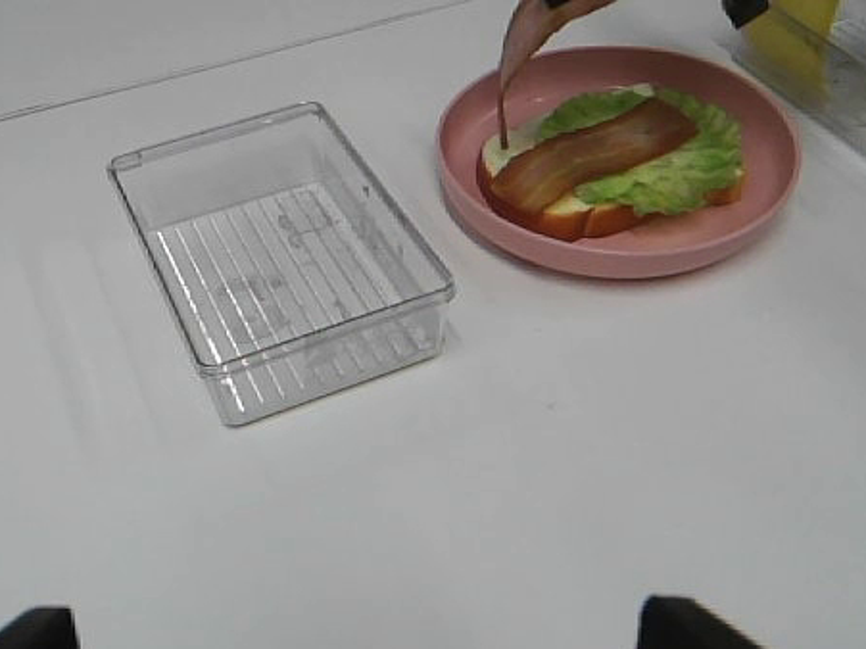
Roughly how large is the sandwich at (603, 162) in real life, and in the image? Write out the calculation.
Real span ≈ 15.5 cm
Edge pixels: (483, 194), (739, 126)
Span in pixels = √((739 - 483)² + (194 - 126)²) = 265 px
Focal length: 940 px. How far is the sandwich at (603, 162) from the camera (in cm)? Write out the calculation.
Depth = focal length × real span / span in pixels = 940 × 15.5 / 265 = 55.0 cm
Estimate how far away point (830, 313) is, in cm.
50.2
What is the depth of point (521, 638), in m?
0.388
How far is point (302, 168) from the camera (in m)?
0.593
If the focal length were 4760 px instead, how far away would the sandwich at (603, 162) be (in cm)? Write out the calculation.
Depth = focal length × real span / span in pixels = 4760 × 15.5 / 265 = 278.4 cm
